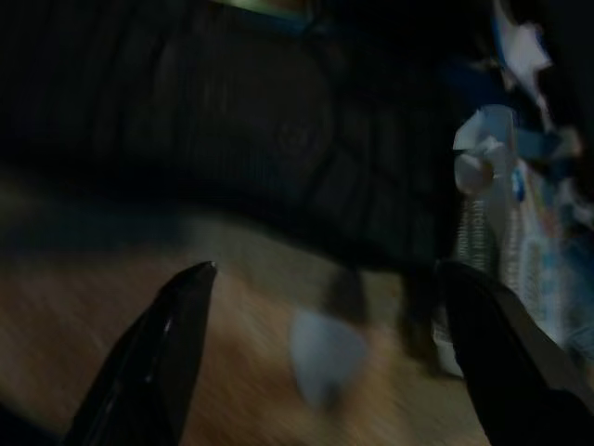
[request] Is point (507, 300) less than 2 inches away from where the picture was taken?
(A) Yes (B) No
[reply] B
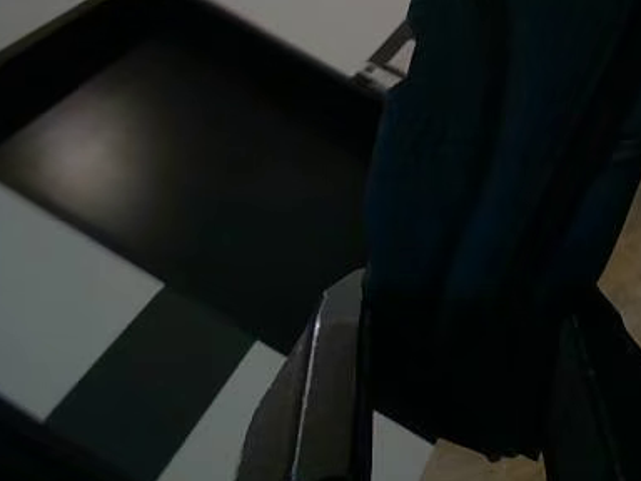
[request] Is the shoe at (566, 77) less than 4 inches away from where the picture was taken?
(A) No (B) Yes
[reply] B
